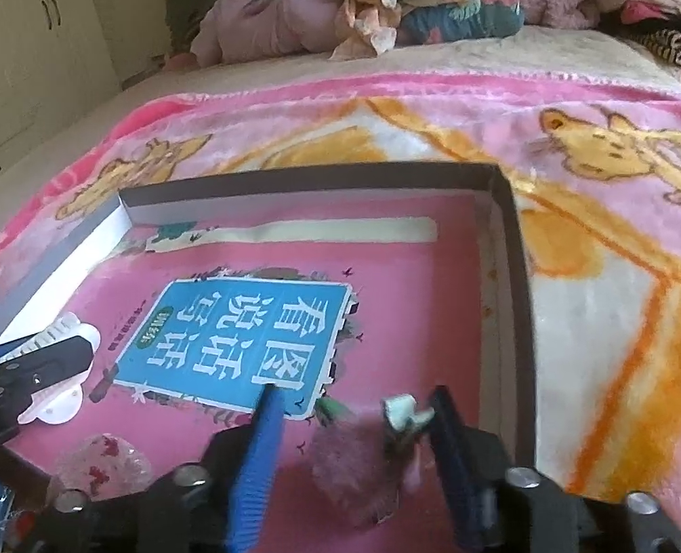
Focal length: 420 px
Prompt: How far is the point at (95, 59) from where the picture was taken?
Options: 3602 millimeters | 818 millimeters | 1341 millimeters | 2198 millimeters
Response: 2198 millimeters

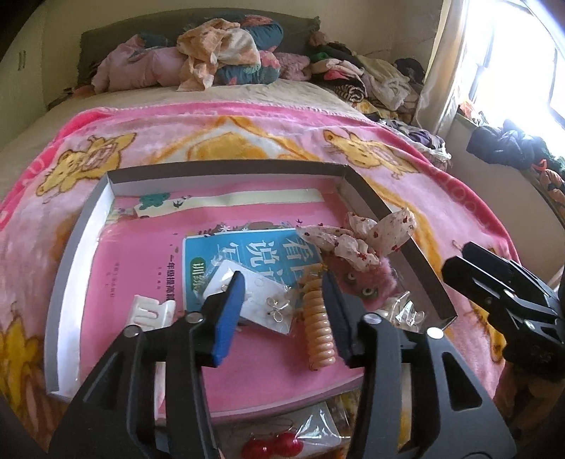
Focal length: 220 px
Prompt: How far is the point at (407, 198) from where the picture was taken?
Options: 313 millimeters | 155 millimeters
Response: 313 millimeters

